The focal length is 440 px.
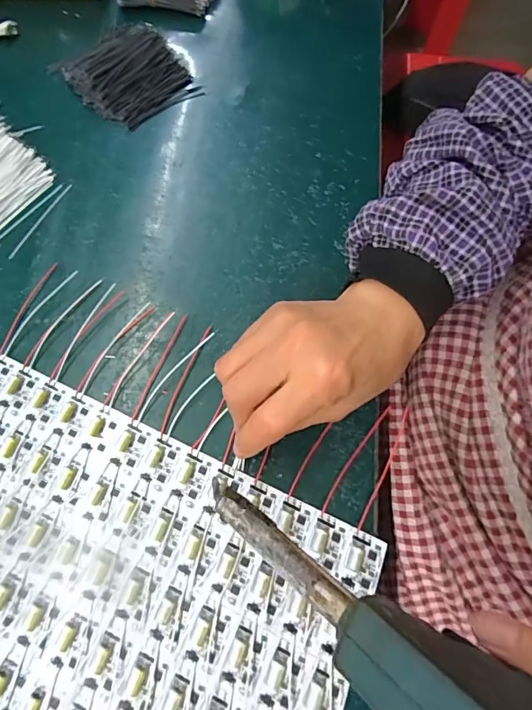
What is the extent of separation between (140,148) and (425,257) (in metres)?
0.26

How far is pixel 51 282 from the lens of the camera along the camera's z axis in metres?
0.32

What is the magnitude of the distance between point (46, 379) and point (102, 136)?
0.730 feet

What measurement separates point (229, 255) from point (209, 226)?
3.1 cm

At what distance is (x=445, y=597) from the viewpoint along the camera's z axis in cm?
37.6

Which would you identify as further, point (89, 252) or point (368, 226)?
point (89, 252)

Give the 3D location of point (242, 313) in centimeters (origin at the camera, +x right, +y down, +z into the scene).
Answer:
(-1.9, -3.4, 32.7)

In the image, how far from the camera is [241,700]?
26.9 cm

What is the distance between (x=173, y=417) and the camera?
0.30m

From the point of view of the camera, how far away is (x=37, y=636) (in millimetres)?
265

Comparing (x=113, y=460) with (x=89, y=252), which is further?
(x=89, y=252)

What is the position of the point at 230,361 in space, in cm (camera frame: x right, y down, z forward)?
(-2.2, 0.1, 25.9)

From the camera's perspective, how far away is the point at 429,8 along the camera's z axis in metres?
1.08

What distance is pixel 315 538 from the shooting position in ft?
0.95

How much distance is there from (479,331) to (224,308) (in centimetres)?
19.7

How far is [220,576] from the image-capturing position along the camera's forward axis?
279 millimetres

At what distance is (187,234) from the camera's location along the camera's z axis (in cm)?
34.2

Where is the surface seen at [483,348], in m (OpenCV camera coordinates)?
(0.161, -0.010, 0.355)

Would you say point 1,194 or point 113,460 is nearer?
point 113,460

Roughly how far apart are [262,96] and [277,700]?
44.0 centimetres

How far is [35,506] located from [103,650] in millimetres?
89
